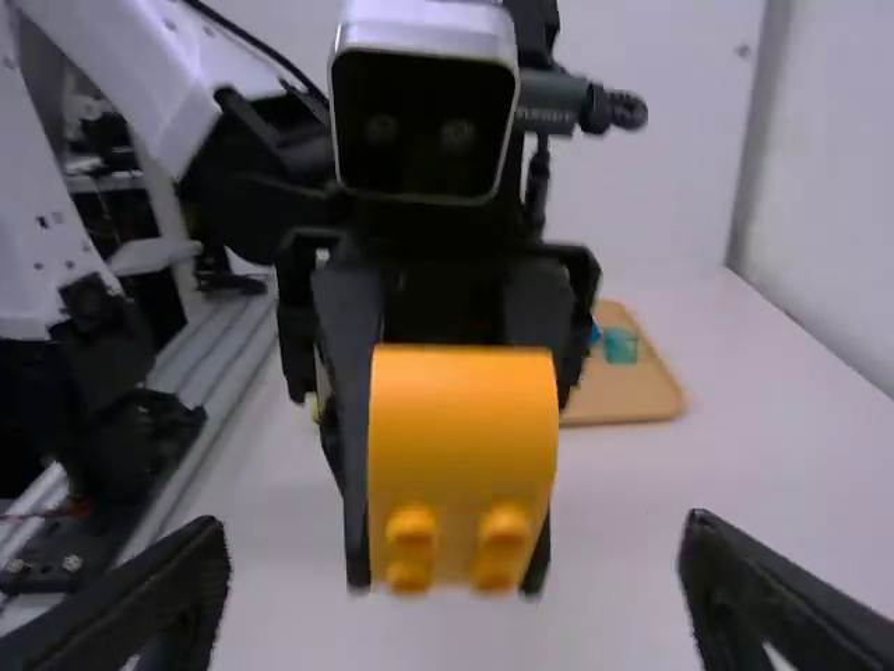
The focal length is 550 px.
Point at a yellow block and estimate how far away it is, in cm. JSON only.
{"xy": [464, 418], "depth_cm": 9.3}
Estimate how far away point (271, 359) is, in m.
0.698
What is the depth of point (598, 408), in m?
0.549
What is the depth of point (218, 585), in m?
0.092
